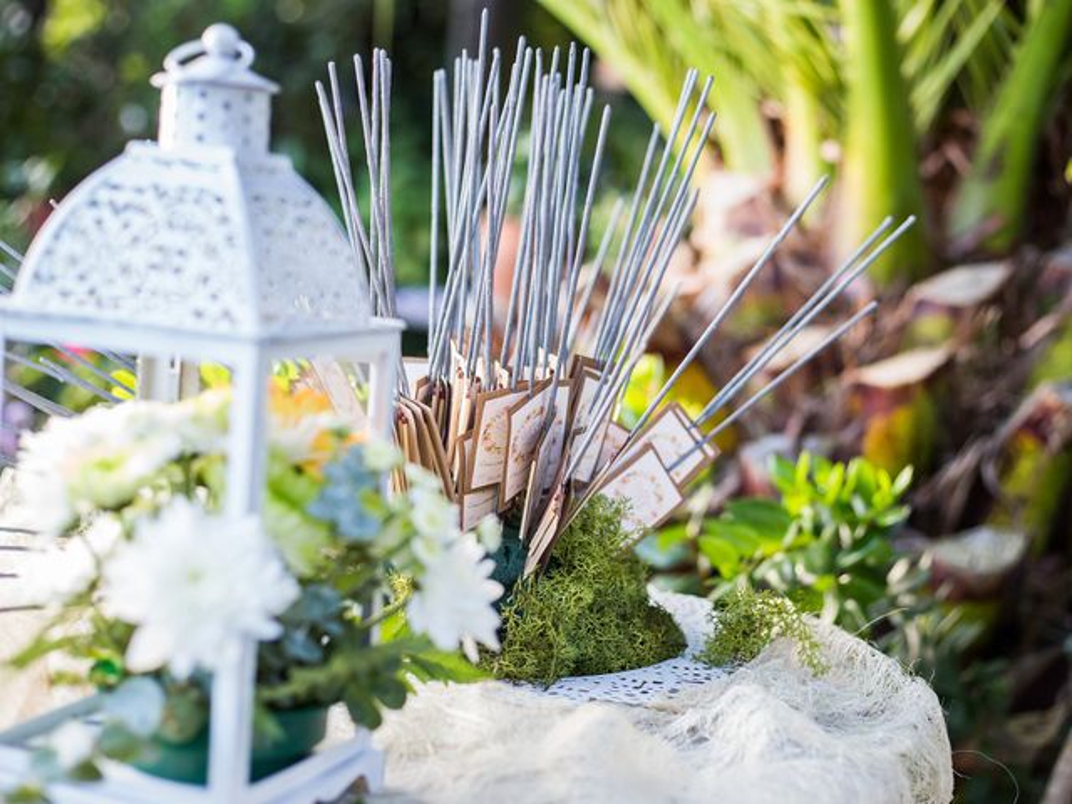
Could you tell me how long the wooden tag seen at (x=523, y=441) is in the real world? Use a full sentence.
Based on the photo, the length of the wooden tag seen at (x=523, y=441) is estimated at 0.08 m.
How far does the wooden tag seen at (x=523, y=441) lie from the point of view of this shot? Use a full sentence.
From the look of it, the wooden tag seen at (x=523, y=441) is 1.32 m from the camera.
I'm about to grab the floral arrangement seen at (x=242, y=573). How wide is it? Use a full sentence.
The span of the floral arrangement seen at (x=242, y=573) from edge to edge is 0.22 m.
